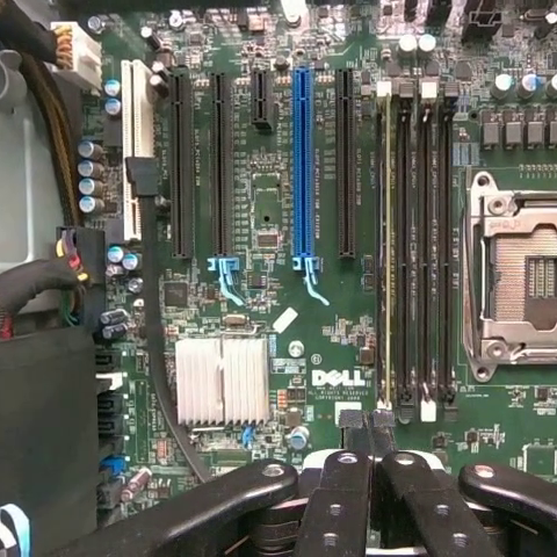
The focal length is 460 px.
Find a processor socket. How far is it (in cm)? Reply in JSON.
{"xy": [540, 272], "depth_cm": 22.4}
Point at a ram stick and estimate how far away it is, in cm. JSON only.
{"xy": [385, 251], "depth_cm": 21.8}
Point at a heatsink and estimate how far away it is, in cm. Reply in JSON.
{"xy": [221, 382], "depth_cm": 22.8}
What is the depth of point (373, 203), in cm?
22.9
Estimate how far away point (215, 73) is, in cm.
22.1
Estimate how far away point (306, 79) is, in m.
0.219
